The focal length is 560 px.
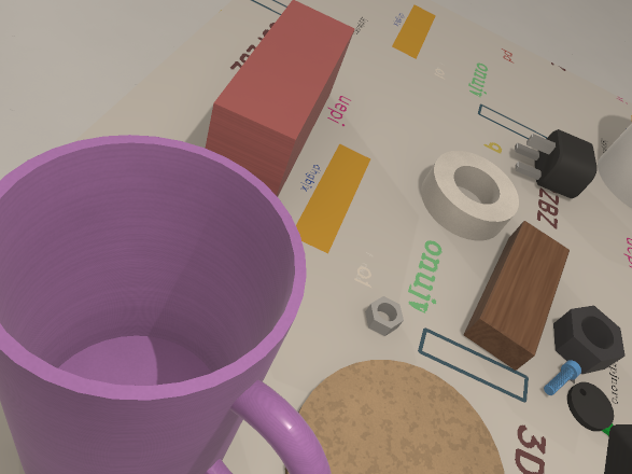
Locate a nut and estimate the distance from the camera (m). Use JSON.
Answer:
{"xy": [388, 309], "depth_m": 0.283}

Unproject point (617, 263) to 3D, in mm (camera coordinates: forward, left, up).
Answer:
(367, -205, -18)

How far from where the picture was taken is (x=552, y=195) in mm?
392

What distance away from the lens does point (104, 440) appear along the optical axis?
0.426ft

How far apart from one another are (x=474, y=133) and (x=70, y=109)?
268 mm

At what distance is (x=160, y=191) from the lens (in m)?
0.171

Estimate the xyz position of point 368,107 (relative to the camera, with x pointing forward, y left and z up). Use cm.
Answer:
(39.1, -3.7, 9.1)

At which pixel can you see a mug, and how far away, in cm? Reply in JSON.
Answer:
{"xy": [138, 309], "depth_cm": 22.2}

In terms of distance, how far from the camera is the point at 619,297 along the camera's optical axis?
34.6 cm

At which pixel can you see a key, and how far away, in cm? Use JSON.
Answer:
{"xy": [590, 407], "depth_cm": 28.1}

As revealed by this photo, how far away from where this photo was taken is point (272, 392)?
5.47 inches

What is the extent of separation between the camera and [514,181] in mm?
389

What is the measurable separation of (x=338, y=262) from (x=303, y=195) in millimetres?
48

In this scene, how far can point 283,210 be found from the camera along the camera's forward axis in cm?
15.5

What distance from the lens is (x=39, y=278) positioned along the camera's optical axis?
0.560ft

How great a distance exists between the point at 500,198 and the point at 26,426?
281mm

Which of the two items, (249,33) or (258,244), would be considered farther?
(249,33)

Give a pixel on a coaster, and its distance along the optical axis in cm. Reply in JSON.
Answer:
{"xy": [402, 436], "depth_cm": 24.3}

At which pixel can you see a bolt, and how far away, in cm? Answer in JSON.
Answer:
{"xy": [563, 377], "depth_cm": 28.4}

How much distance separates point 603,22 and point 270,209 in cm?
63.7

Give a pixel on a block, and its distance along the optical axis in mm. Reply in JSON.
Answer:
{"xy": [518, 296], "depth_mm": 293}
